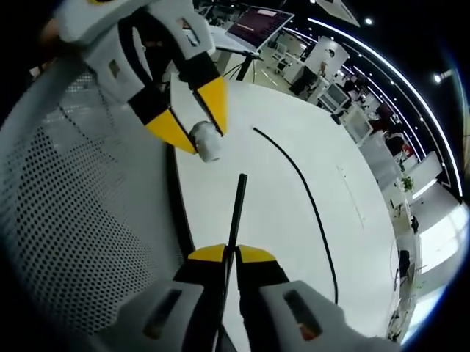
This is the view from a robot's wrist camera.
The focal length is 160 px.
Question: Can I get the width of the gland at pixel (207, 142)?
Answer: 2.0 cm

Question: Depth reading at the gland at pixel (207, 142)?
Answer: 11.1 cm

